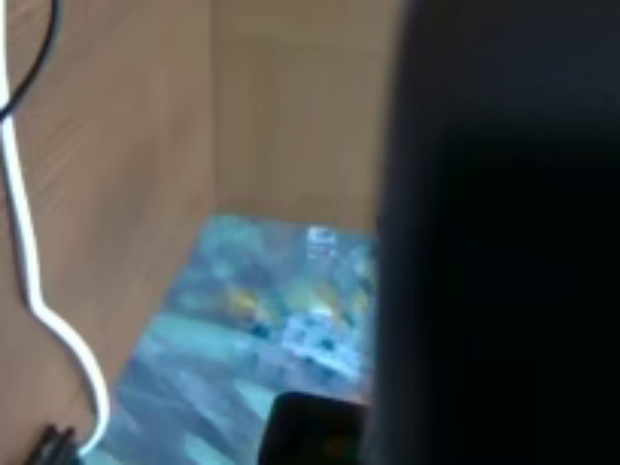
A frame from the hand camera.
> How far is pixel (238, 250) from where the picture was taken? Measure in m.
1.153 meters from the camera.
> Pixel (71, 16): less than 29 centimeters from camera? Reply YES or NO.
NO
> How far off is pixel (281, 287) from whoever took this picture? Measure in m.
It's 1.169 meters away.
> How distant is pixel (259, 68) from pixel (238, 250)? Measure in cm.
Somewhere around 22.9 centimeters.
